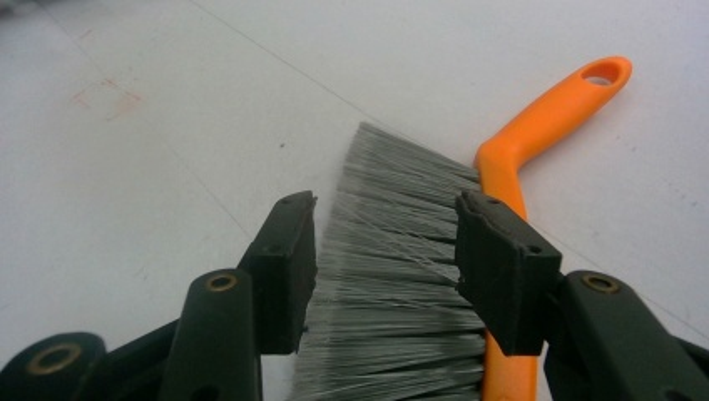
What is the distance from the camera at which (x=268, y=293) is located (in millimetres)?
72

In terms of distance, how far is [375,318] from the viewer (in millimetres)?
142

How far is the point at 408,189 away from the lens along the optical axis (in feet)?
0.574

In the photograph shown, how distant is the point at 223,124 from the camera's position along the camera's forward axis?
0.211 metres

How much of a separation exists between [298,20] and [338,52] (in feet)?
0.176

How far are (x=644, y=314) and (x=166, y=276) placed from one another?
0.537 ft

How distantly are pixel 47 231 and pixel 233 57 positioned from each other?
150 mm

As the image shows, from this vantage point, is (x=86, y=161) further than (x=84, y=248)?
Yes

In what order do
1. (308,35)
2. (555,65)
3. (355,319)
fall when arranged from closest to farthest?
(355,319), (555,65), (308,35)

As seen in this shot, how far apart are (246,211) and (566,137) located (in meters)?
0.166

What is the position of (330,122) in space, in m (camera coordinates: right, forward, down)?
(-0.013, 0.205, -0.044)

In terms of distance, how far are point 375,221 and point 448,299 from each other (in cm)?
4.7

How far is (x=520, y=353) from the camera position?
73 mm

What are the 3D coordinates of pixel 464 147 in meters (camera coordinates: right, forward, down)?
(0.057, 0.188, -0.027)

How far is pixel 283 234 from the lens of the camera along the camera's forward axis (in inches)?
3.10

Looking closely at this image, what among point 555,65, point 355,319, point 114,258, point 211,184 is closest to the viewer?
point 355,319

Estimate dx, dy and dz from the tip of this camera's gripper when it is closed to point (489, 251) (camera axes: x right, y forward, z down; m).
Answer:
(0.021, -0.031, 0.005)

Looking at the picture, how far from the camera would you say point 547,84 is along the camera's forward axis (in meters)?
0.211

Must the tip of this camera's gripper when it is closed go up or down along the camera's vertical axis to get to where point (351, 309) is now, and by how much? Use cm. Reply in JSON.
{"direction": "down", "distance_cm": 3.7}

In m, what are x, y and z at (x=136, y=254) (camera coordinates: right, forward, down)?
(-0.099, 0.165, 0.025)

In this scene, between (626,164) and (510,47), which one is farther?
(510,47)

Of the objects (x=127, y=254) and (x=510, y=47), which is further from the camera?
(x=510, y=47)

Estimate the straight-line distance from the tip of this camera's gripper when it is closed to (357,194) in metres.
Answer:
0.065

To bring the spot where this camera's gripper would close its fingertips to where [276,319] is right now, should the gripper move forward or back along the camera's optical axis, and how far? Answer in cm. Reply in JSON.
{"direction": "back", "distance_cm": 4.0}

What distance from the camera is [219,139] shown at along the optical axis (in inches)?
8.02

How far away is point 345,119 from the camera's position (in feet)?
0.676

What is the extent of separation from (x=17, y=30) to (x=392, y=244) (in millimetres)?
350
